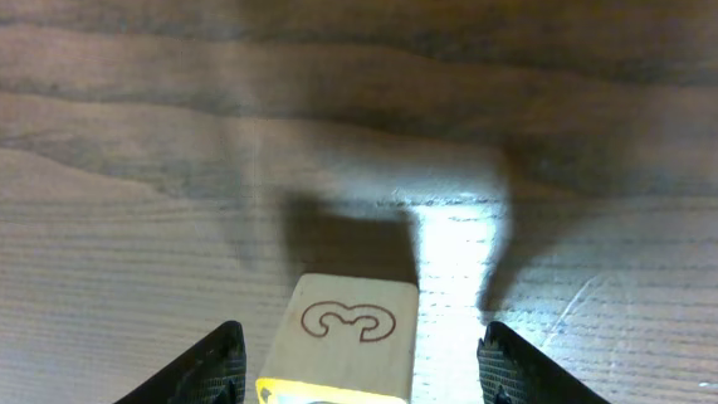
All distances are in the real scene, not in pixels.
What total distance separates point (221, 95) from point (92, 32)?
0.091 ft

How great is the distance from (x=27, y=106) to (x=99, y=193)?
0.95 inches

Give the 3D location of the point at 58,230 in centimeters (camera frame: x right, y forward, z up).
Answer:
(-8.3, 11.2, -0.8)

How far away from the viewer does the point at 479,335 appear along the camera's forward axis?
0.102 m

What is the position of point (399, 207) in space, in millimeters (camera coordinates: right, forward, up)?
(9, 87, -1)

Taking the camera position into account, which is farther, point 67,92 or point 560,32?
point 67,92

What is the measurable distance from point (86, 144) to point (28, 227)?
40 mm

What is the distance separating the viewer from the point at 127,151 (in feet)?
0.305

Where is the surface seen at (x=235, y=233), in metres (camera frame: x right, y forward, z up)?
(-0.030, 0.100, -0.008)

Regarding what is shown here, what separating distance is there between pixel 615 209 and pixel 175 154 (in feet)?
0.302

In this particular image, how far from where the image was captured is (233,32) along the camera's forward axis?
0.244 feet

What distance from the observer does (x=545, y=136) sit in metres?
0.074

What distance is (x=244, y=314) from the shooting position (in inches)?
4.52

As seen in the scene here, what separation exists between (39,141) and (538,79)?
11.0 cm

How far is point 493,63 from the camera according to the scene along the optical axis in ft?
0.226

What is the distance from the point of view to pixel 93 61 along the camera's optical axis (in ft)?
0.270

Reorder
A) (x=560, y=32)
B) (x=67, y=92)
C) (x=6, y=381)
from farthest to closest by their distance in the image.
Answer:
(x=6, y=381), (x=67, y=92), (x=560, y=32)

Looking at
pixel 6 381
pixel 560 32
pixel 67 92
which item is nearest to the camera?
pixel 560 32

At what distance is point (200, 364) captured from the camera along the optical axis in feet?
0.236

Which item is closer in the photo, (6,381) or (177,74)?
(177,74)

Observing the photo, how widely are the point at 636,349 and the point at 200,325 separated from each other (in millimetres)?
115

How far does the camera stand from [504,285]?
93 millimetres

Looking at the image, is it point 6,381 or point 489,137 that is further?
point 6,381
